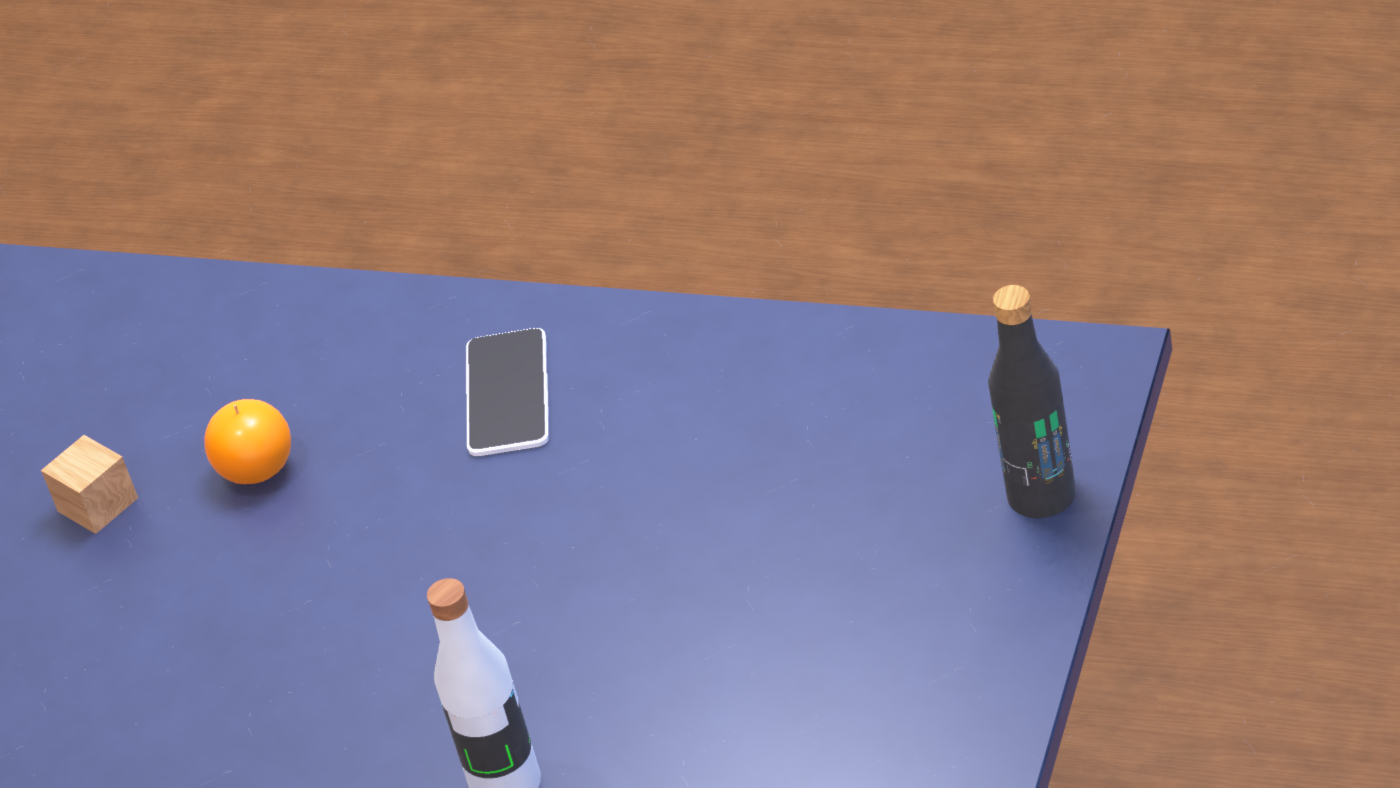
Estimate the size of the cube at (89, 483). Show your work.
True size ≈ 7.4 cm
Opposite edges: (63, 452), (116, 515)
Size in the image = √((116 - 63)² + (515 - 452)²) = 82 px
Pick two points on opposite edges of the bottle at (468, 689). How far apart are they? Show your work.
True size ≈ 5.9 cm
Opposite edges: (440, 699), (510, 676)
Size in the image = √((510 - 440)² + (699 - 676)²) = 74 px
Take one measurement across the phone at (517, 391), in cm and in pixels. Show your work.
True size ≈ 7.5 cm
Opposite edges: (467, 393), (547, 390)
Size in the image = √((547 - 467)² + (393 - 390)²) = 80 px
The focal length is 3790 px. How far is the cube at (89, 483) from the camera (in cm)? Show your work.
Distance from the camera = focal length · true size / size in the image = 3790 · 7.4 / 82 = 342.0 cm
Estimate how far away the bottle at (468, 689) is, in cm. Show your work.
Distance from the camera = focal length · true size / size in the image = 3790 · 5.9 / 74 = 302.2 cm
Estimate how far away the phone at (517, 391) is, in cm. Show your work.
Distance from the camera = focal length · true size / size in the image = 3790 · 7.5 / 80 = 355.3 cm
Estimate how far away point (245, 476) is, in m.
3.41
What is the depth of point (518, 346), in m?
3.51
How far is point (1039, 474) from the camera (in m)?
3.21
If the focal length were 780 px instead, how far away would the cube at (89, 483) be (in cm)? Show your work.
Distance from the camera = focal length · true size / size in the image = 780 · 7.4 / 82 = 70.4 cm
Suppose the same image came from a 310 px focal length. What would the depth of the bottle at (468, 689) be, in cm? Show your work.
Distance from the camera = focal length · true size / size in the image = 310 · 5.9 / 74 = 24.7 cm
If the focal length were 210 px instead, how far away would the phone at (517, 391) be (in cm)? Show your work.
Distance from the camera = focal length · true size / size in the image = 210 · 7.5 / 80 = 19.7 cm
